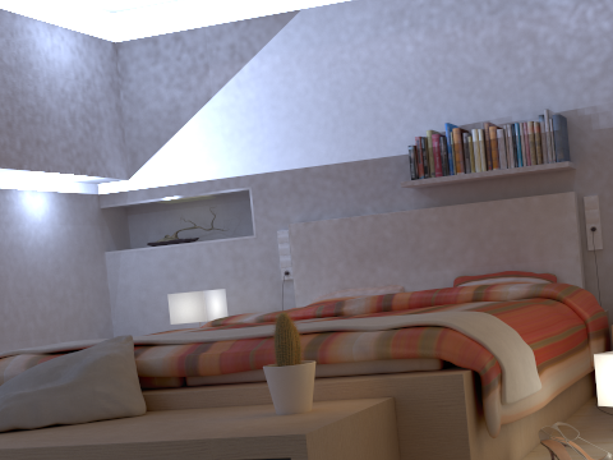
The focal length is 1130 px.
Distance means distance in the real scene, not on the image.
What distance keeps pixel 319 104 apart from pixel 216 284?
1.24m

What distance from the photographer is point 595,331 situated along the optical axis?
192 inches

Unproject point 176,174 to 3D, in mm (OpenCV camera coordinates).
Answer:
(-770, -328, 6915)

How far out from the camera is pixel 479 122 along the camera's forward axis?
20.3ft

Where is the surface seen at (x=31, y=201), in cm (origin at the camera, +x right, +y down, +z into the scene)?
(-153, -15, 649)

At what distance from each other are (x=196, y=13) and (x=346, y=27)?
3.15ft

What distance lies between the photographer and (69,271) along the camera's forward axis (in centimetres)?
674

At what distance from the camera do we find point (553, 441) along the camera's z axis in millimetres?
3463

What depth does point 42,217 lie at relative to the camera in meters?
6.57

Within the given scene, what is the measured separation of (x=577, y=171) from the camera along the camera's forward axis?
5.98 metres

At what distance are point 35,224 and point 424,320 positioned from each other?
365 centimetres

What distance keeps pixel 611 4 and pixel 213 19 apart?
7.59 feet

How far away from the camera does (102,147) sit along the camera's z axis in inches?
268

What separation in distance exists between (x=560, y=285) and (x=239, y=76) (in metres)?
2.57

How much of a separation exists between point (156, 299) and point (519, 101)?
8.18ft

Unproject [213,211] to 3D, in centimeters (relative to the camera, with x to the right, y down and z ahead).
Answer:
(-57, -11, 716)

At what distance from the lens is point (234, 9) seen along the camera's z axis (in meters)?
6.77

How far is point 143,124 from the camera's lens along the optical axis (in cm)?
700

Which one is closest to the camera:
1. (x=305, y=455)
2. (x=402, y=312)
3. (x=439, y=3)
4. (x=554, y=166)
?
(x=305, y=455)

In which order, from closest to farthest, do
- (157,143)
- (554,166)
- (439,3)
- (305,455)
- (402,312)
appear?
(305,455) → (402,312) → (554,166) → (439,3) → (157,143)

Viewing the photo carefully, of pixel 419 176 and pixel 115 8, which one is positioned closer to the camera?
pixel 419 176

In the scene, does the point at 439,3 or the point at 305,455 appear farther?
the point at 439,3

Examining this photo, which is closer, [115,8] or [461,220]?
[461,220]
